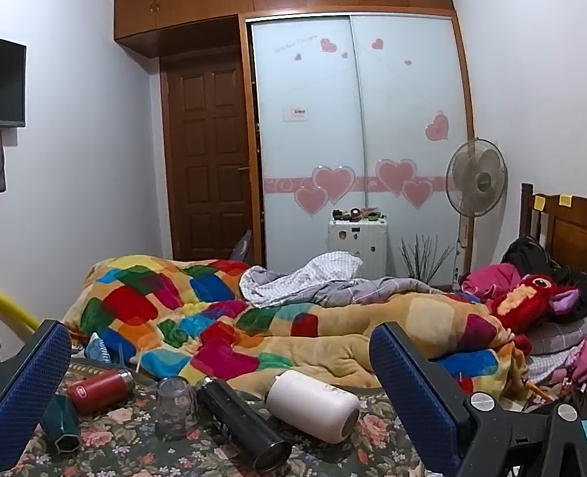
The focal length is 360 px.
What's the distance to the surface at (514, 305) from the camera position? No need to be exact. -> 3 ft
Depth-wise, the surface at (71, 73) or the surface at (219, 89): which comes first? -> the surface at (71, 73)
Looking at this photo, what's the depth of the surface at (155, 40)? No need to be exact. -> 8 ft
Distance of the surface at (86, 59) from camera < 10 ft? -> yes
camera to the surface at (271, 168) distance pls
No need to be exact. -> 8 ft
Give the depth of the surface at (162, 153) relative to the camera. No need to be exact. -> 10 ft
